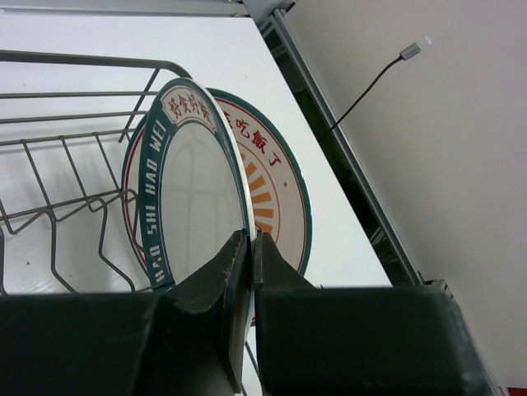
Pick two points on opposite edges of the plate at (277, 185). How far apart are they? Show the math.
Physical size ≈ 12.6 cm
Edge pixels: (244, 100), (304, 272)
Size in pixels = sqrt((304 - 244)^2 + (272 - 100)^2) = 182 px
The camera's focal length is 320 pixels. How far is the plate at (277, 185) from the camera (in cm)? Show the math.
Distance = focal length * physical size / size in pixels = 320 * 12.6 / 182 = 22.2 cm
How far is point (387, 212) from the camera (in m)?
0.81
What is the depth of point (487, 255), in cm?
70.3
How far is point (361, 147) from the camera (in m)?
0.79
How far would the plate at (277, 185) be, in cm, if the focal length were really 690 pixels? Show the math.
Distance = focal length * physical size / size in pixels = 690 * 12.6 / 182 = 47.8 cm
